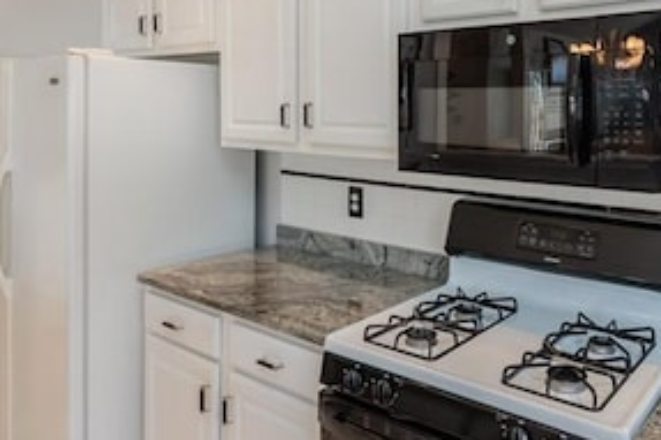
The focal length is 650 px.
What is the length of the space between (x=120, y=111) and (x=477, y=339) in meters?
1.55

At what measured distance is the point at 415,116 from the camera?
71.5 inches

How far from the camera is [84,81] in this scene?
2414 mm

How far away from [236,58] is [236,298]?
889 mm

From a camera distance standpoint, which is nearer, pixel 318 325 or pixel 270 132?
pixel 318 325

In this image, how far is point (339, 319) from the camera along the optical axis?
201 cm

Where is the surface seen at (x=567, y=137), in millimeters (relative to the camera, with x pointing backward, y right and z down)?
(-1468, 563, -195)

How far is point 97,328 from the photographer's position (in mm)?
2590

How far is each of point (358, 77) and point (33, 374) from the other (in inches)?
67.3

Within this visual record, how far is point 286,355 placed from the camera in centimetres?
201

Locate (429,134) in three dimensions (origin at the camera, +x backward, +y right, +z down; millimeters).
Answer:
(-1792, 281, -241)

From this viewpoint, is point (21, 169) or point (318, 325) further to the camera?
point (21, 169)

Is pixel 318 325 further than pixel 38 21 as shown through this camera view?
No

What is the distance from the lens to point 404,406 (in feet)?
5.31

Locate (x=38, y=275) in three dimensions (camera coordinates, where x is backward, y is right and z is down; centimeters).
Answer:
(-269, -105, 18)

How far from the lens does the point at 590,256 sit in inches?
69.6

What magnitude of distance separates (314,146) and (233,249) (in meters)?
0.83

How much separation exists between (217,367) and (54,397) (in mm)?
761

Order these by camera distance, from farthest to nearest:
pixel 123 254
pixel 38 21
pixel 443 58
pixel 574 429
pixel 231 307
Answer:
pixel 38 21 > pixel 123 254 > pixel 231 307 > pixel 443 58 > pixel 574 429

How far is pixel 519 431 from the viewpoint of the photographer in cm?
138

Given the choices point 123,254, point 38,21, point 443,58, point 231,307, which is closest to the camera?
point 443,58

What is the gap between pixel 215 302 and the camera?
2.25 m

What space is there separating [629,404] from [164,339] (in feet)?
5.48
